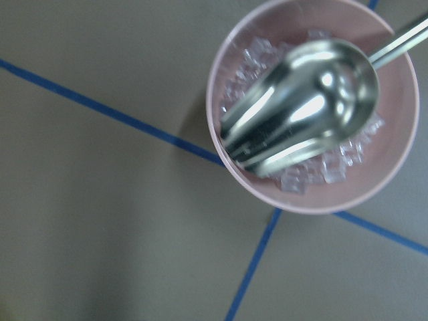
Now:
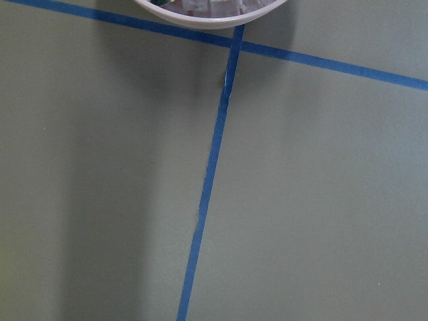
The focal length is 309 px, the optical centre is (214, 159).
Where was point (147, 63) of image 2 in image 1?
[210, 190]
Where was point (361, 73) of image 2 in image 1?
[379, 232]
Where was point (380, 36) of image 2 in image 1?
[400, 205]
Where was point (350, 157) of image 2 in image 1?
[357, 298]
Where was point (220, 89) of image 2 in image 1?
[265, 224]
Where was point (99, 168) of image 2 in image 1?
[145, 272]
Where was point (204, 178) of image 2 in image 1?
[234, 297]
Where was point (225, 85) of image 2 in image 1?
[270, 221]
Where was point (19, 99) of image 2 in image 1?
[88, 199]
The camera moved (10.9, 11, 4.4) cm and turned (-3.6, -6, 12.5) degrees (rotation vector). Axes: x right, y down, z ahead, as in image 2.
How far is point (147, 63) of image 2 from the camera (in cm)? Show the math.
Match in image 1: (210, 190)
Lens distortion: small
Without the rotation = (210, 190) rotated by (3.6, 6, -12.5) degrees = (247, 167)
Shift in y = 167 - 63 = 104 px
Pixels from centre = 167 - 159 = 8 px
Depth = (focal length · move down - pixels from centre · move ahead) / shift = (309 · 11 - 8 · 4.4) / 104 = (3399 - 35.2) / 104 = 3363.8 / 104 = 32.3 cm
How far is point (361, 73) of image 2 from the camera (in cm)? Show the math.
Match in image 1: (379, 232)
Lens distortion: small
Without the rotation = (379, 232) rotated by (3.6, 6, -12.5) degrees = (432, 173)
Shift in y = 173 - 73 = 100 px
Pixels from centre = 173 - 159 = 14 px
Depth = (focal length · move down - pixels from centre · move ahead) / shift = (309 · 11 - 14 · 4.4) / 100 = (3399 - 61.6) / 100 = 3337.4 / 100 = 33.4 cm
